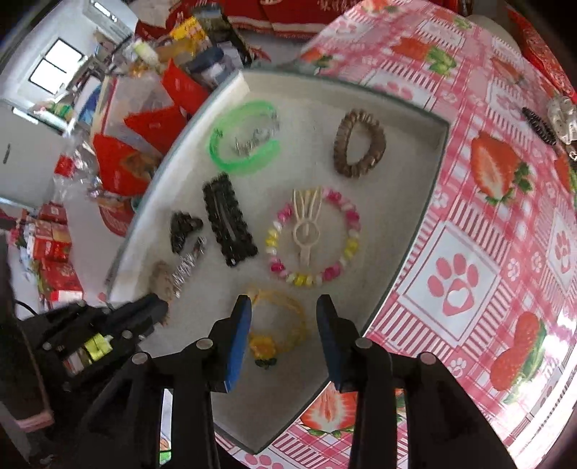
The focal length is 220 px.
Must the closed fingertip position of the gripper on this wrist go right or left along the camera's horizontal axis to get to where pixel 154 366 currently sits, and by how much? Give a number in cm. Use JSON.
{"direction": "left", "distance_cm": 5.0}

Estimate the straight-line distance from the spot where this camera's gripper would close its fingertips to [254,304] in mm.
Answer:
39

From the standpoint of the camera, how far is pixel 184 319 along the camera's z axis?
180 millimetres

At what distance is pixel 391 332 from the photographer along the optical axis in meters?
0.135

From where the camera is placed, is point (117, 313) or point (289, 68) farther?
point (289, 68)

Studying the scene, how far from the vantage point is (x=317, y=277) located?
5.85 inches

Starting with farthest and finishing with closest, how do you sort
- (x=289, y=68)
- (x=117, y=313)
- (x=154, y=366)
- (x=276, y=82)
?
(x=289, y=68), (x=276, y=82), (x=117, y=313), (x=154, y=366)

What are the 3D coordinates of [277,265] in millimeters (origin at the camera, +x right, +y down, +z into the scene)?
(-4, 13, 157)

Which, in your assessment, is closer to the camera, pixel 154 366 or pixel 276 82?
pixel 154 366

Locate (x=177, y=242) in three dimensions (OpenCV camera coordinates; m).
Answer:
(-0.092, -0.003, 0.179)

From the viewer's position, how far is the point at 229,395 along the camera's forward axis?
15.6cm

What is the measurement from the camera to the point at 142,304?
0.476ft

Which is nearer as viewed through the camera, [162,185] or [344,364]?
[344,364]

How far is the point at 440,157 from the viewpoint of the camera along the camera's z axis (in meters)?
0.112

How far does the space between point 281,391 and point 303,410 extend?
37mm

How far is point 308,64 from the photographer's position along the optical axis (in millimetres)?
192

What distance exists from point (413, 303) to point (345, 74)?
23.1 centimetres

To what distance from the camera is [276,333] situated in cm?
15.3

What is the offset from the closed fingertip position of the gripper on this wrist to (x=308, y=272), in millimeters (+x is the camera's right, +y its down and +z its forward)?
(17, -18, 23)

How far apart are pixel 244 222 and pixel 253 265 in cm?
3.4

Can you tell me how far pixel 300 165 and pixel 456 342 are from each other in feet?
0.610

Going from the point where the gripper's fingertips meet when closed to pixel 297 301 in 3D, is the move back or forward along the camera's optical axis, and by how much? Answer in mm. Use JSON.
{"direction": "forward", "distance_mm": 23}

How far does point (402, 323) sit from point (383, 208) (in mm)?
83

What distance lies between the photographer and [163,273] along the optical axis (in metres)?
0.189

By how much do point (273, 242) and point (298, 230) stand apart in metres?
0.019

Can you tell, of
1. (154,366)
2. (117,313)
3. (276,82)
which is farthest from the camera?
(276,82)

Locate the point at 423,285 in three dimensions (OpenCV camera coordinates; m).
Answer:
(0.100, 0.028, 0.133)
